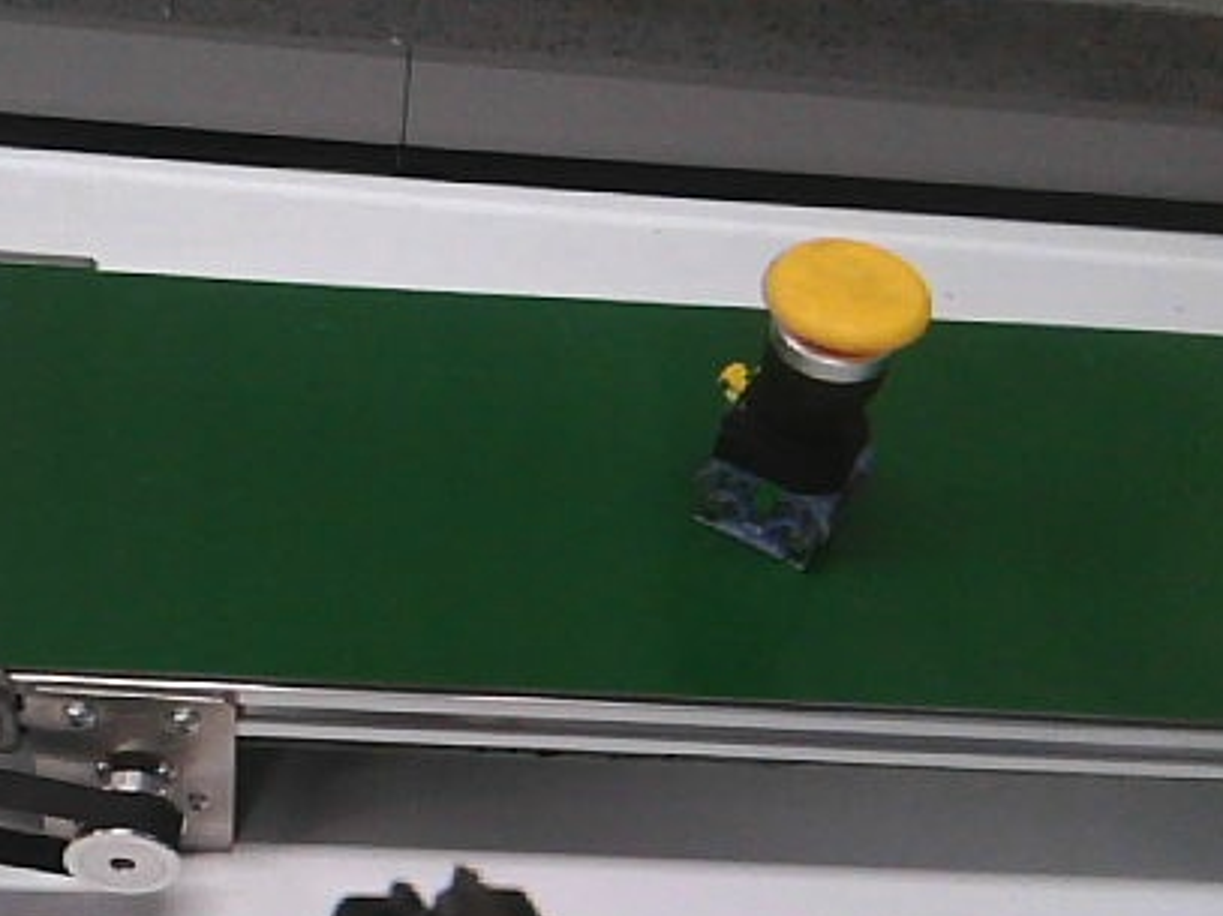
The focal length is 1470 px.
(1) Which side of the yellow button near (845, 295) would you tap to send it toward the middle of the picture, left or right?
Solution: right
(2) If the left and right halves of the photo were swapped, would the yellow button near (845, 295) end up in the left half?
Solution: yes
